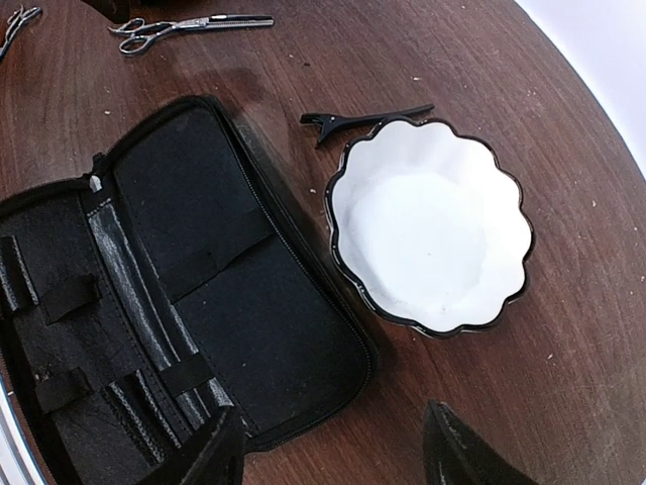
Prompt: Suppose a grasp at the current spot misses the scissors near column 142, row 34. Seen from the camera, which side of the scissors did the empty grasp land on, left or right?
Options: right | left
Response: right

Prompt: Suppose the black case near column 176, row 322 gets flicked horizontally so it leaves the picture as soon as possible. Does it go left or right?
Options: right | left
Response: left

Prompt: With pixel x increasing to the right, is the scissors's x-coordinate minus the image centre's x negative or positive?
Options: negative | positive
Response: negative

